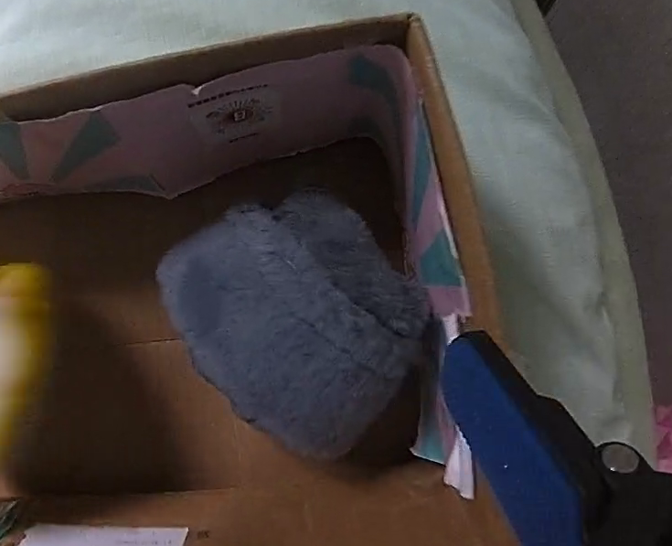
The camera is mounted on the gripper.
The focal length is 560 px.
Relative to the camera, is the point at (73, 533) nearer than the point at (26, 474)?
Yes.

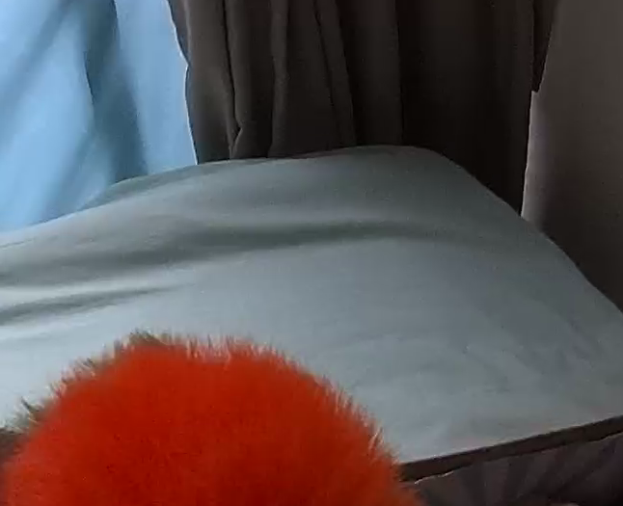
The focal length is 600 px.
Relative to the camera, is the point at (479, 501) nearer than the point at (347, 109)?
Yes.

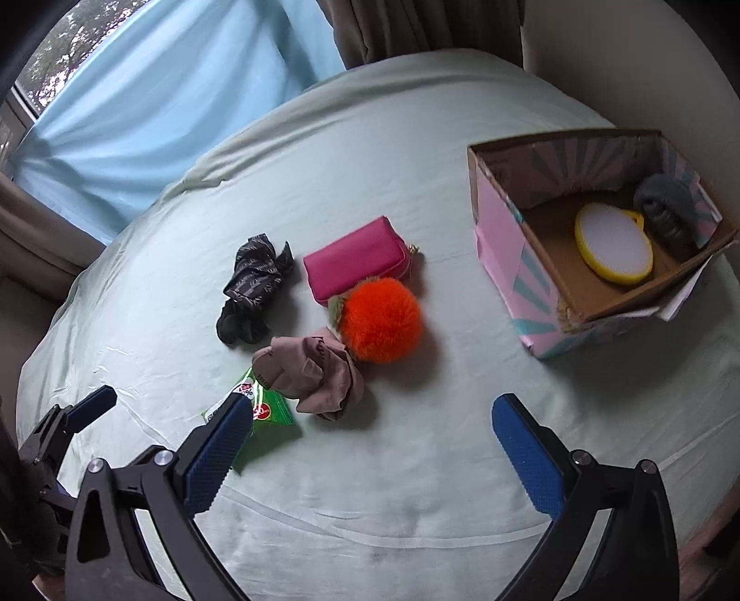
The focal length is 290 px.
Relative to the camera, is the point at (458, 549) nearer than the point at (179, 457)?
No.

